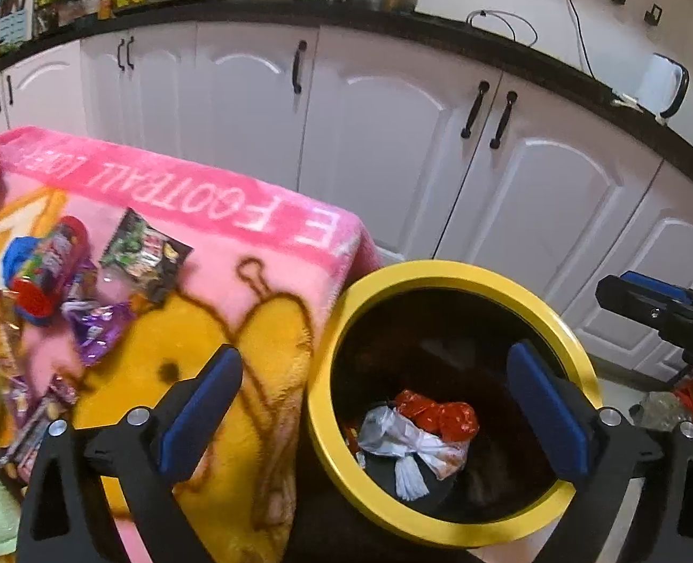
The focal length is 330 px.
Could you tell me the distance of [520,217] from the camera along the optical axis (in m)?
0.641

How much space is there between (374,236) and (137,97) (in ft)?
3.240

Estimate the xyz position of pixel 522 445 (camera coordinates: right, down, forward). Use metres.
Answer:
(0.204, 0.200, 0.317)

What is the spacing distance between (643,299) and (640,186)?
2.009ft

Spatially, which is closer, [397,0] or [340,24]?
[340,24]

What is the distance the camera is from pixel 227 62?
668mm

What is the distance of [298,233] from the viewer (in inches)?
10.18

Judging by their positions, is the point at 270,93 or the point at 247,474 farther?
the point at 270,93

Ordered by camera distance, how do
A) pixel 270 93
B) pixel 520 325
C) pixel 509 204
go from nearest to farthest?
pixel 520 325, pixel 509 204, pixel 270 93

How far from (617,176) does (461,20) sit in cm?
75.1

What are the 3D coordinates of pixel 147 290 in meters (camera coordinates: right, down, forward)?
(-0.129, 0.008, 0.185)

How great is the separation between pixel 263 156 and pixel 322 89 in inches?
10.43

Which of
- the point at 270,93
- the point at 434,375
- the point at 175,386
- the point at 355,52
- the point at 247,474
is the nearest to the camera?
the point at 175,386

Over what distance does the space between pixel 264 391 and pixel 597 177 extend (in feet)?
2.293

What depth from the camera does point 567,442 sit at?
0.064 m

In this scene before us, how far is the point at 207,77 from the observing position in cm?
71.9

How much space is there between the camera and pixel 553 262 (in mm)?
671

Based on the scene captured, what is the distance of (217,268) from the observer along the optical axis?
21.7 centimetres

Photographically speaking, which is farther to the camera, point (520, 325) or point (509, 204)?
point (509, 204)

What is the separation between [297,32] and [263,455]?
0.756 m

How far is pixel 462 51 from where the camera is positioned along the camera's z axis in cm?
46.7

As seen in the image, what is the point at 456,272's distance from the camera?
0.328 meters

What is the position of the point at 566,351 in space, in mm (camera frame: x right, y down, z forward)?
(218, 75, 273)
